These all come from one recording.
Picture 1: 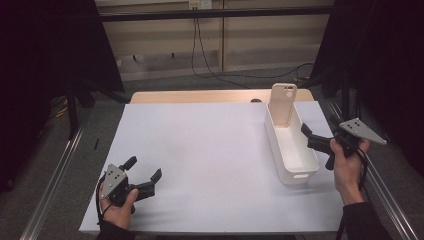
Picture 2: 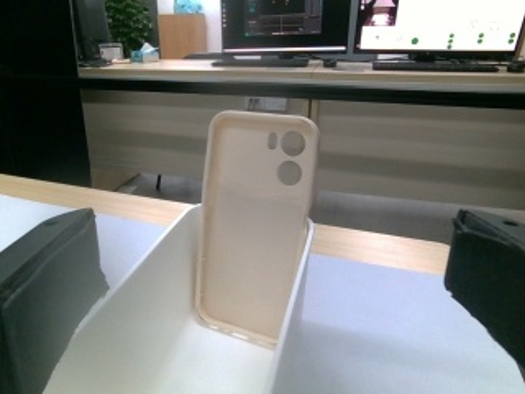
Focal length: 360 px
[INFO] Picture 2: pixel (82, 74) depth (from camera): 1.278 m
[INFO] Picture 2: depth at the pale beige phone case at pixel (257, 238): 0.269 m
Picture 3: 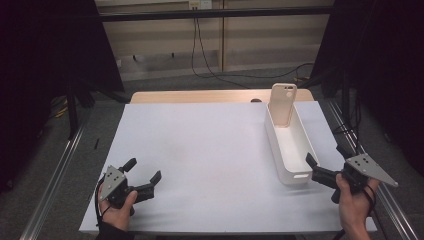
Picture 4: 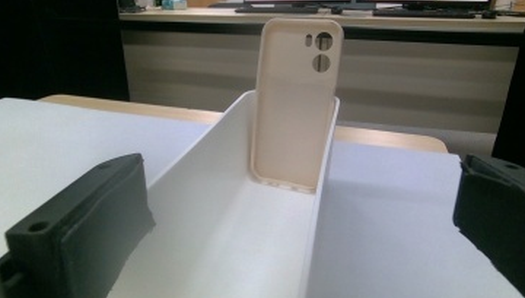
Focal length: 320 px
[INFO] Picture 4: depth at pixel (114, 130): 0.481 m
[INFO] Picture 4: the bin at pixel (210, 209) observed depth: 0.261 m
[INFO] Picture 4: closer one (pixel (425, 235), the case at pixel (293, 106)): pixel (425, 235)
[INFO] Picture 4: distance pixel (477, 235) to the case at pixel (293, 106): 0.254 m
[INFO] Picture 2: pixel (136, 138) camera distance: 1.670 m
